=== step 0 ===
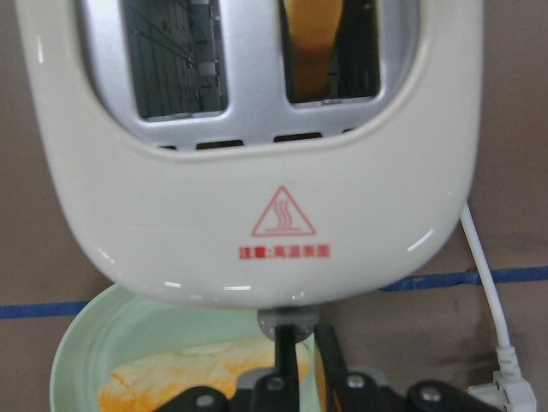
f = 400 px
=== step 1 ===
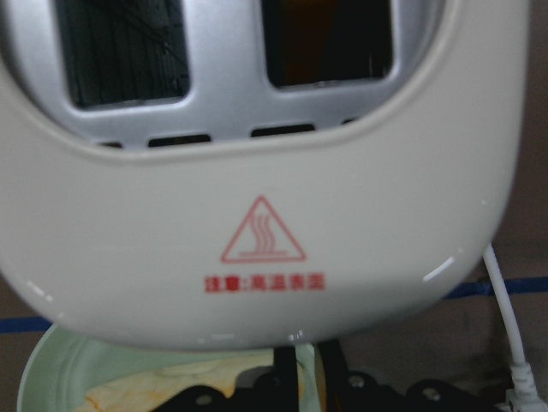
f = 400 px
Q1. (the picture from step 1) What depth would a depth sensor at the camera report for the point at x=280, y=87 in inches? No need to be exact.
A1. 3

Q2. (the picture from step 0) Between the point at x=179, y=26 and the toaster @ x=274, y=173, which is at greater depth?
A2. point at x=179, y=26

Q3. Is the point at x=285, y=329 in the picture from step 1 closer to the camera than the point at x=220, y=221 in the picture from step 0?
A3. yes

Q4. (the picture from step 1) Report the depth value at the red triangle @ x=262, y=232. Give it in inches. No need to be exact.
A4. 3

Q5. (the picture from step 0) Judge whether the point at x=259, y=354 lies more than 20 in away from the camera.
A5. no

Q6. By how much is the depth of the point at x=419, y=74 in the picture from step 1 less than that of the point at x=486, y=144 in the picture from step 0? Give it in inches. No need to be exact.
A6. 7

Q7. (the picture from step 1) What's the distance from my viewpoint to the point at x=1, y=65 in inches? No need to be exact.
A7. 3

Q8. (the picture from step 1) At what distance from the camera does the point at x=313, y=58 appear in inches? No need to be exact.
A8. 4

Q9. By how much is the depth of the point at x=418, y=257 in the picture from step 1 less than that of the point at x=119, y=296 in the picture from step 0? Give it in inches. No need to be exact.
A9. 7

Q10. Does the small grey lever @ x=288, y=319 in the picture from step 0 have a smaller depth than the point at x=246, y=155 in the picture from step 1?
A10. no

